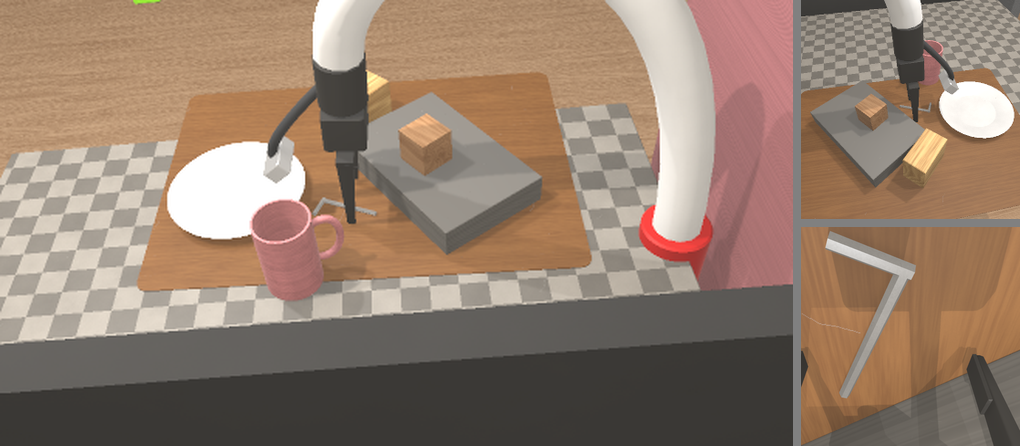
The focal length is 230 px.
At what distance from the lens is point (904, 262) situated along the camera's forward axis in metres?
0.083

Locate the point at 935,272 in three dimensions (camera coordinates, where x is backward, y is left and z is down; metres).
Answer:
(-0.091, -0.010, -0.025)

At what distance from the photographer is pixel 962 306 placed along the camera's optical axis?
0.104 m

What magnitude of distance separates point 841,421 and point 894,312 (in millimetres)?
98

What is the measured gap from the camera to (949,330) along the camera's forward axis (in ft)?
0.369

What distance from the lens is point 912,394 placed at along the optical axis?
0.470 ft

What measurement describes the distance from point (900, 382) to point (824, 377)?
4.4 cm

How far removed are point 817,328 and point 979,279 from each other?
0.243ft

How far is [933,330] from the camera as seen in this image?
0.365 ft

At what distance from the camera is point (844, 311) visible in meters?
0.098

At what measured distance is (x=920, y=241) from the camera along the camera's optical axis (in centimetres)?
8.3

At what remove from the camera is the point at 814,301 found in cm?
9.2

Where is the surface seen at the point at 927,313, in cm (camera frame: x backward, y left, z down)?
(-10.4, -0.8, -1.0)

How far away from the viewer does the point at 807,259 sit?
0.265 ft

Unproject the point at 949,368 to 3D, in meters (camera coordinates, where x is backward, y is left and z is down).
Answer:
(-0.131, -0.022, 0.018)

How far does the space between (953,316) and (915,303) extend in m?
0.020
